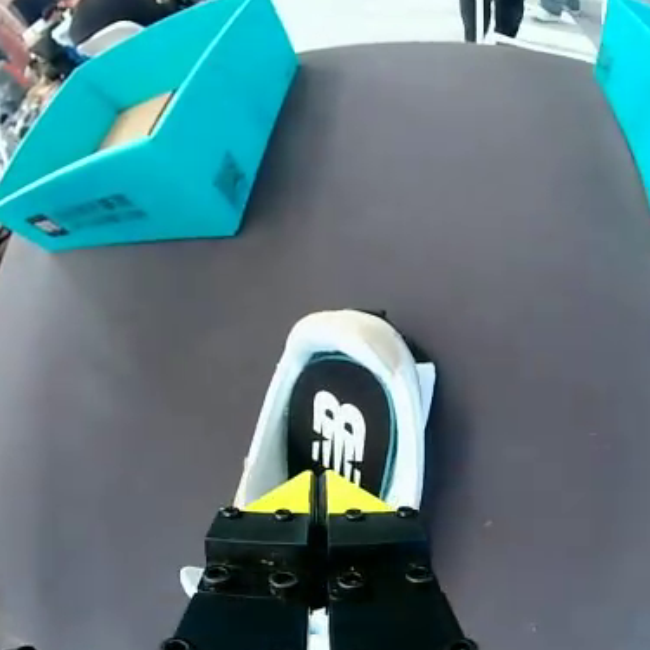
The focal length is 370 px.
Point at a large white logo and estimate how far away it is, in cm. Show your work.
Position in the image: (338, 423)
Edge pixels: (323, 437), (365, 438)
Apparent span = √((365 - 323)² + (438 - 437)²) = 42 px
Real span ≈ 2.2 cm
Depth = focal length · real span / apparent span = 370 · 2.2 / 42 = 19.4 cm
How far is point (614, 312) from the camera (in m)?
0.22
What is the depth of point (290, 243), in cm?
31.4
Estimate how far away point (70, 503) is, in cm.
31.2
